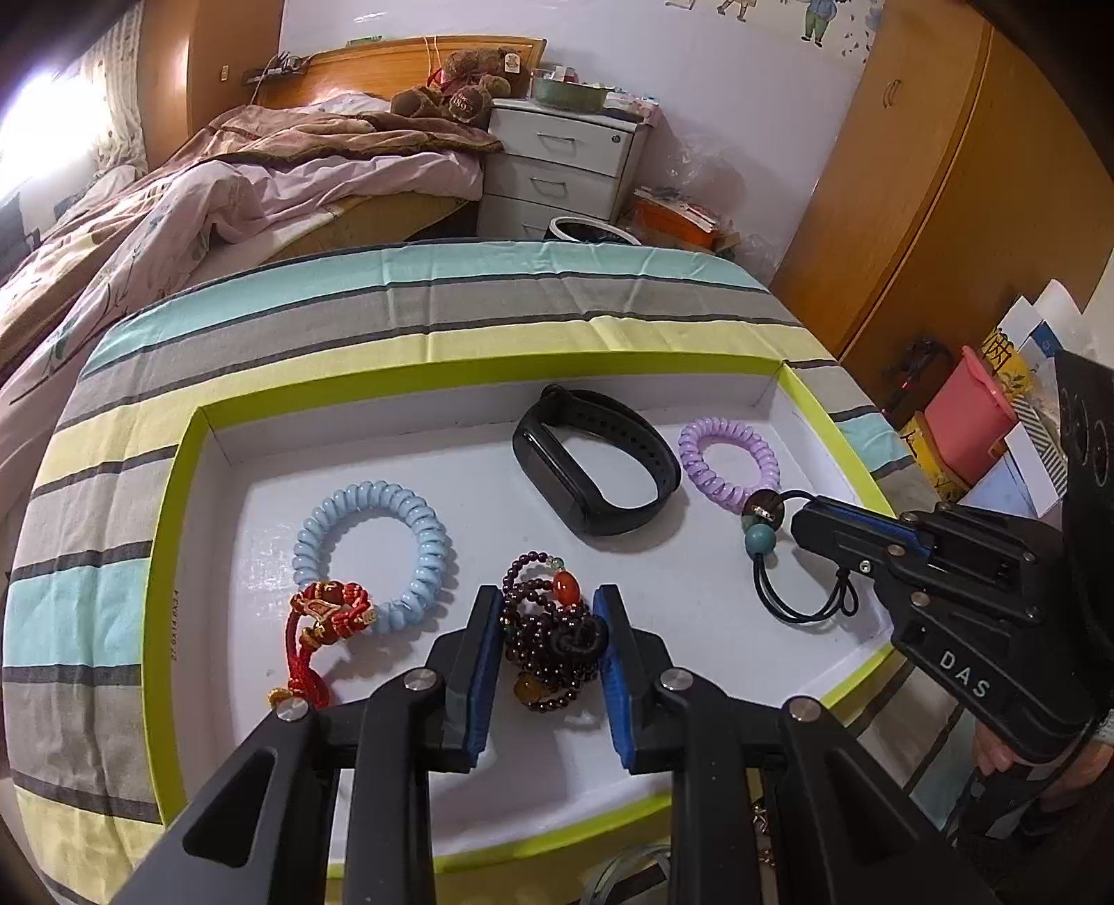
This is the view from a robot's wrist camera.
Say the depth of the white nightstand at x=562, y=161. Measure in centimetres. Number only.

89.3

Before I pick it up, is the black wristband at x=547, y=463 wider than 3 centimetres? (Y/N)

Y.

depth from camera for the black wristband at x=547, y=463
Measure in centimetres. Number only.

14.9

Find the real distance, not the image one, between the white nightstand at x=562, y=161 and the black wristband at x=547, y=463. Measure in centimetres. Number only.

113.2

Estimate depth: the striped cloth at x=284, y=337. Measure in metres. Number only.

0.191

